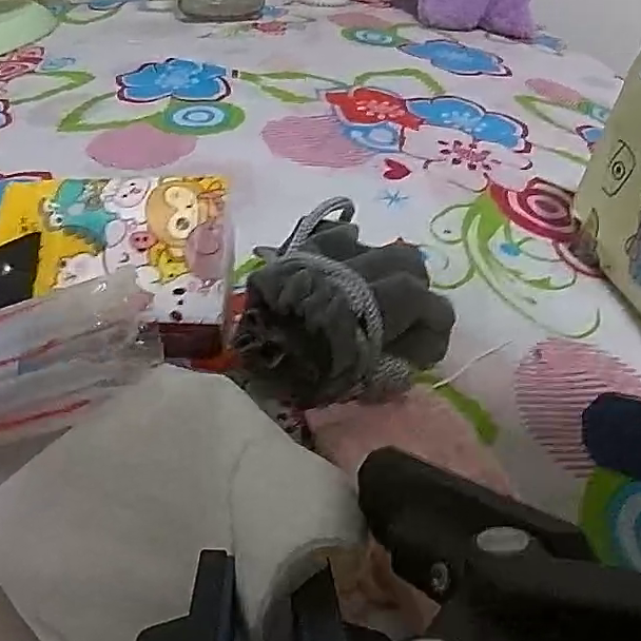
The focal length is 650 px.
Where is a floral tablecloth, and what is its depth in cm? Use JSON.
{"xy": [143, 111], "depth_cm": 32.8}
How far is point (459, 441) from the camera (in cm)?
17.0
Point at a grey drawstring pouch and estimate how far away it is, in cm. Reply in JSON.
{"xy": [335, 311], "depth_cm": 15.6}
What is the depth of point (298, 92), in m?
0.350
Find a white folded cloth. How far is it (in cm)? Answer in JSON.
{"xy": [143, 511], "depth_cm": 13.0}
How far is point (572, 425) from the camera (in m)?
0.180
